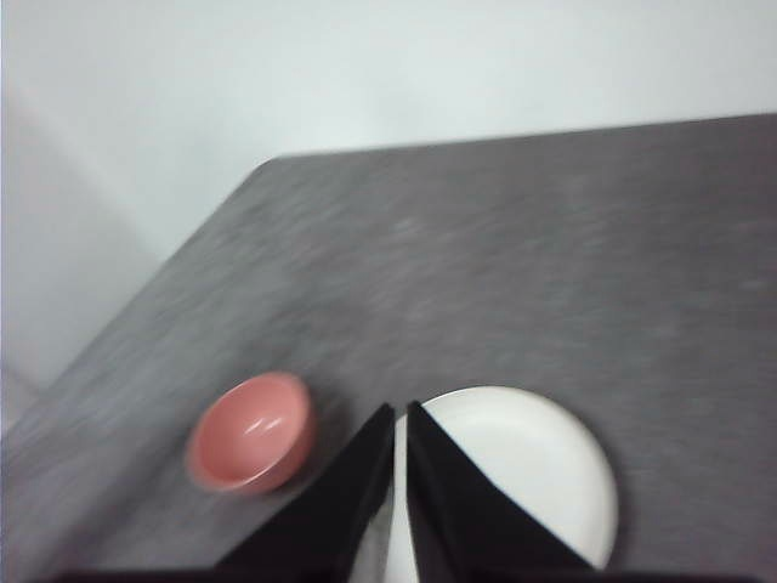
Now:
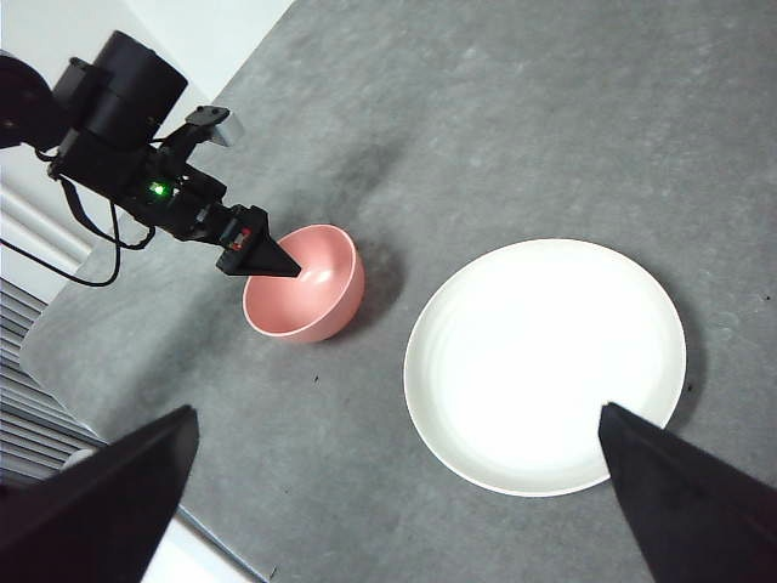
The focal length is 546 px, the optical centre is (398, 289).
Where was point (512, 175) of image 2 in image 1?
[447, 328]
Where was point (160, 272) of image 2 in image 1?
[99, 428]
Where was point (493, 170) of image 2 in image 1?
[430, 324]
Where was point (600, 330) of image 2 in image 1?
[535, 471]
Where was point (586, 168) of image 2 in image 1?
[511, 322]
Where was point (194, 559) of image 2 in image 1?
out of view
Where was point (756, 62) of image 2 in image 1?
[639, 237]
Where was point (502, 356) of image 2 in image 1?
hidden
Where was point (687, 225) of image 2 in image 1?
[599, 372]
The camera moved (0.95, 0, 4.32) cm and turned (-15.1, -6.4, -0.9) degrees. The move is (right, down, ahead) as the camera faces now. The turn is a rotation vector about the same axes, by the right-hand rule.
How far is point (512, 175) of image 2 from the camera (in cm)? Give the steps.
Same point in image 1: (447, 328)
Lens distortion: small
With the camera's turn undone = (447, 328) rotated by (15.1, 6.4, 0.9) degrees = (512, 183)
Parallax in y = 183 - 175 = 8 px, too small to triangulate
Estimated depth ≈ 52.5 cm
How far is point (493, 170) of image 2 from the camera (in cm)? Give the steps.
Same point in image 1: (430, 324)
Lens distortion: small
With the camera's turn undone = (430, 324) rotated by (15.1, 6.4, 0.9) degrees = (494, 179)
Parallax in y = 179 - 170 = 9 px, too small to triangulate
Estimated depth ≈ 53.9 cm
